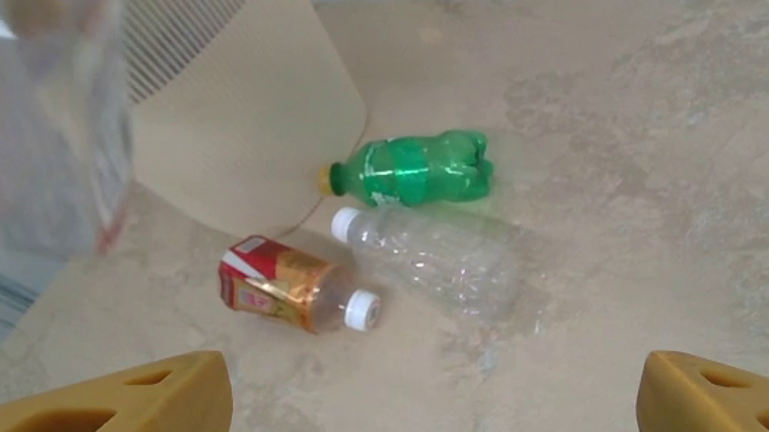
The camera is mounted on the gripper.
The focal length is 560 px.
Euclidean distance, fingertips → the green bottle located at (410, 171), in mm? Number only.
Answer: 380
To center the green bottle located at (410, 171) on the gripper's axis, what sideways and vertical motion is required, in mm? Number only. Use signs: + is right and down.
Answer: [-22, 137]
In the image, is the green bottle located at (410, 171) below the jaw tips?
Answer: no
